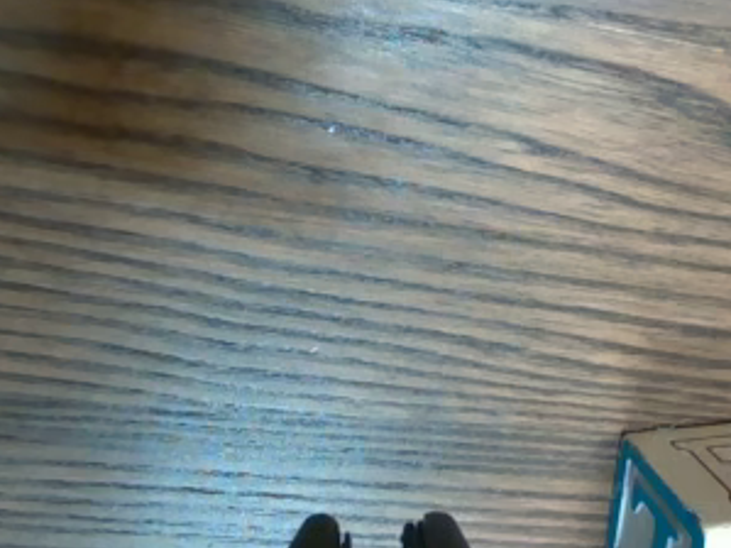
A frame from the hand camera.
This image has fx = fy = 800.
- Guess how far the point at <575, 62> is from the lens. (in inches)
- 4.9 inches
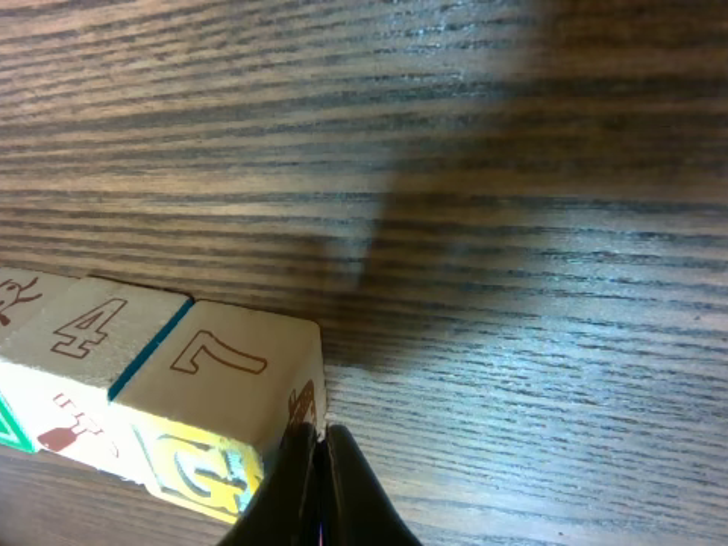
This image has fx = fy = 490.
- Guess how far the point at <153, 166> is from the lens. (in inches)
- 3.5 inches
